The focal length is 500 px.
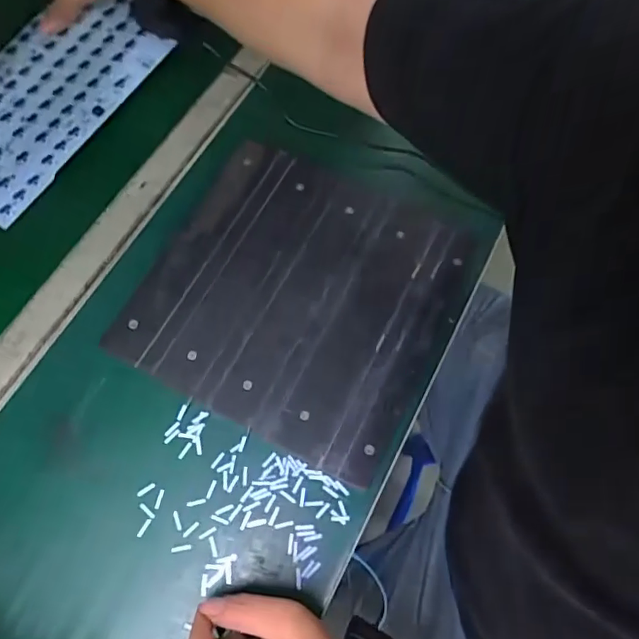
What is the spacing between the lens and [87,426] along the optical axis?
1.322 feet

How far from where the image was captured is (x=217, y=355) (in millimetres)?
418

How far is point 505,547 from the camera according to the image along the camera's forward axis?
12.57 inches

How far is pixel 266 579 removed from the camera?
37.9cm

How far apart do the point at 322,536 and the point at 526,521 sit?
0.16 meters

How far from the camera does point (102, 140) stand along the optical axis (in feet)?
1.67

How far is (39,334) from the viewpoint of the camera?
432mm

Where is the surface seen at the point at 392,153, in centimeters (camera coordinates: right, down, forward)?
(7.3, -16.6, 49.8)

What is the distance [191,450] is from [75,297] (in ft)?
0.57

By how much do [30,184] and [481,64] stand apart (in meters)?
0.42

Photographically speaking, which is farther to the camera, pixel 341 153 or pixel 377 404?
pixel 341 153

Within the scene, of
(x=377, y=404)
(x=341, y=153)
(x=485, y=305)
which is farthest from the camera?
(x=485, y=305)

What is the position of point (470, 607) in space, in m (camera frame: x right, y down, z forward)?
(0.117, 0.223, 0.388)

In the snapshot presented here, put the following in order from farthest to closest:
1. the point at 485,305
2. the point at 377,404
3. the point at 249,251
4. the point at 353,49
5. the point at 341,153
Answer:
the point at 485,305 > the point at 341,153 > the point at 249,251 > the point at 377,404 > the point at 353,49

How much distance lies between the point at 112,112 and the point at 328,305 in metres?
0.30

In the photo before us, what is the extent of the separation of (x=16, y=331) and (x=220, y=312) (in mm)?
176

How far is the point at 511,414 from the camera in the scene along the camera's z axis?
320 millimetres

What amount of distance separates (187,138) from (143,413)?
11.25 inches

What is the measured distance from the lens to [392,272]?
0.46 metres

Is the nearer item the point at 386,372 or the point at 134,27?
the point at 386,372

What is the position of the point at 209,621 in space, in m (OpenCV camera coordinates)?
(-0.072, 0.197, 0.327)

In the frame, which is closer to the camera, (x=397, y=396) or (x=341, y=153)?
(x=397, y=396)

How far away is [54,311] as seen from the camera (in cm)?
43.8
